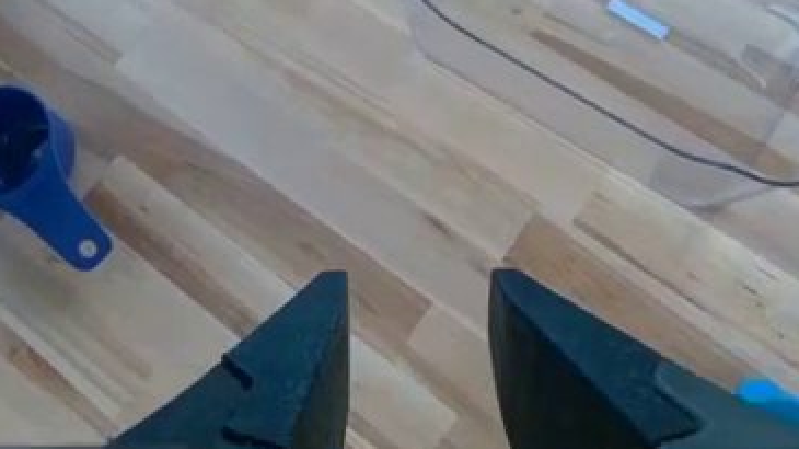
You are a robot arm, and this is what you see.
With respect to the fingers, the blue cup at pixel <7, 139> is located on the left.
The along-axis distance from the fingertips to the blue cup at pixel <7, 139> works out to 35.8 cm.
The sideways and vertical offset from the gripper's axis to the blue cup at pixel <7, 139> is 24.8 cm to the left and 8.7 cm down.
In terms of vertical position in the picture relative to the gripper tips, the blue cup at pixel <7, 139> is further up.
